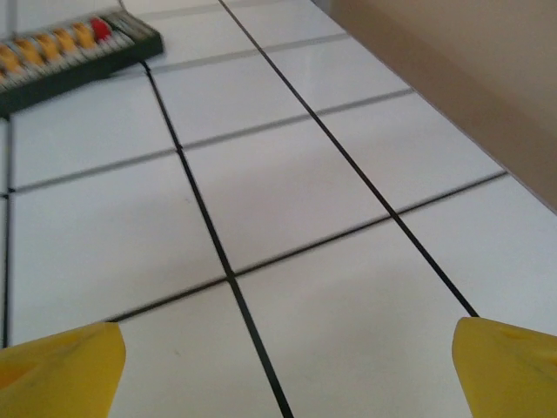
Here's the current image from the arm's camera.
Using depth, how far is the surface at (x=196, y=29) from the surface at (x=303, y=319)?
29.9cm.
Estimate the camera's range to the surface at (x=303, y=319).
16.1cm.
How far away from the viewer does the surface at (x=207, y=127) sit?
24.3cm.
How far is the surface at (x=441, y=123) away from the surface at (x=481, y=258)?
11.8cm.
